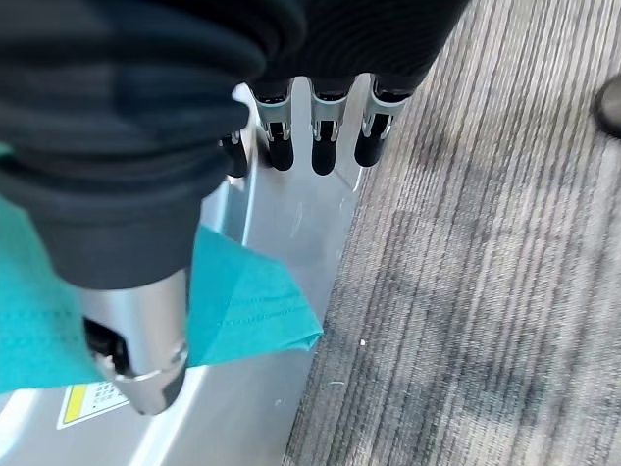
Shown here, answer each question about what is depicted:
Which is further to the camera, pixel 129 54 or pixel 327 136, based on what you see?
pixel 327 136

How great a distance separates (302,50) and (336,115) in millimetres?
82

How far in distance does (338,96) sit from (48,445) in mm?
174

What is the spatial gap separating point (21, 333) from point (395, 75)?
11.1cm

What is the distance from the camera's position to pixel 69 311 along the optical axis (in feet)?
0.229

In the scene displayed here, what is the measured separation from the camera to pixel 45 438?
0.335 ft

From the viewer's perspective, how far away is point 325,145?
0.168 m

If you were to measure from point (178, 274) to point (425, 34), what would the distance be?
0.237 feet

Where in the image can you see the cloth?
(251, 302)

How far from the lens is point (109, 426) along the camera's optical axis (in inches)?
4.83

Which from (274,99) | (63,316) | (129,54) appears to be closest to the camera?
(129,54)

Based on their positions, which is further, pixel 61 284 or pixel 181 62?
pixel 61 284

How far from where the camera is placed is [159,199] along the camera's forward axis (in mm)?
50

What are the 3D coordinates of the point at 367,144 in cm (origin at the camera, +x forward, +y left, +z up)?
(16.9, -3.0, 4.7)

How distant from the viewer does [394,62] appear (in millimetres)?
80

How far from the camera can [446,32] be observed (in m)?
0.073

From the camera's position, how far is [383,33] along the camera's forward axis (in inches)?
2.70

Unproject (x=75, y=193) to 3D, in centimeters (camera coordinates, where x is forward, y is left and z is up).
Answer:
(4.5, 3.5, 0.6)
